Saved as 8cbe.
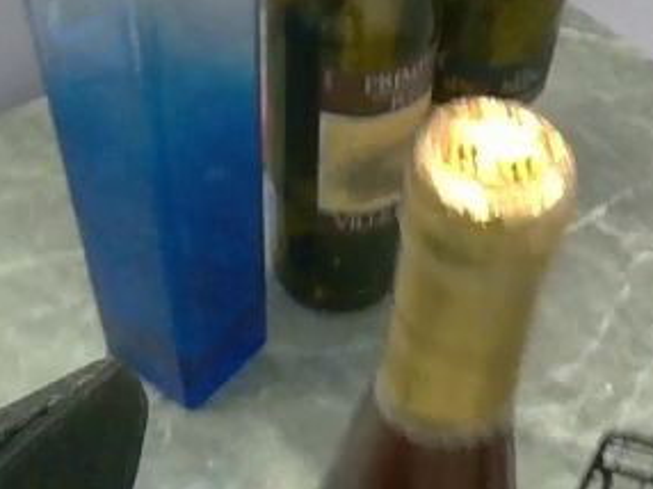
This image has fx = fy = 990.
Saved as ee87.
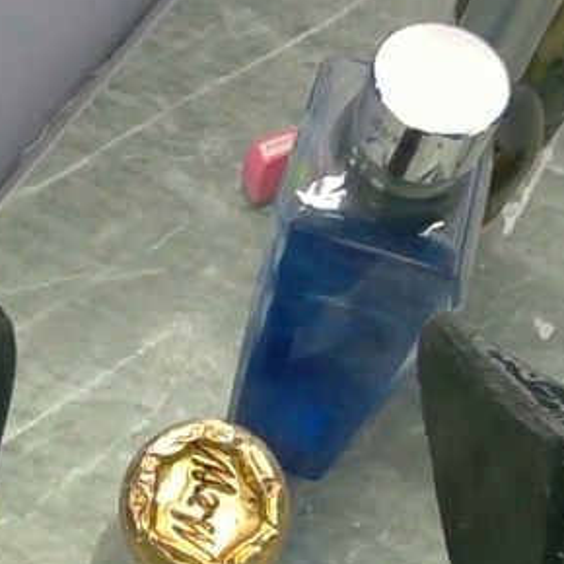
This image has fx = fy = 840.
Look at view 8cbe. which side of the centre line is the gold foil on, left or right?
right
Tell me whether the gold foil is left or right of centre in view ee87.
left
